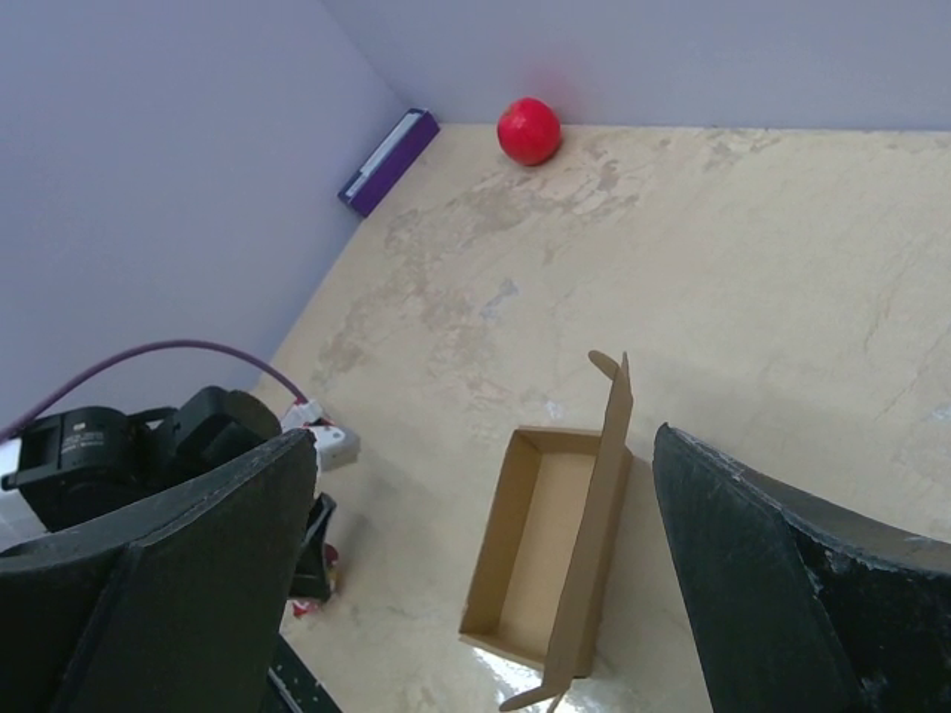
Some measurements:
Please say if the box seen at 537,593 is on the left or right of the tool.
Answer: For alignment with the box seen at 537,593, the direction of travel is right.
How much further along its pointing direction must the tool tip go to reach the level of the box seen at 537,593? No need to be exact.
Answer: Looking down the gripper's axis, the fingertips are behind the box seen at 537,593 by 86 millimeters.
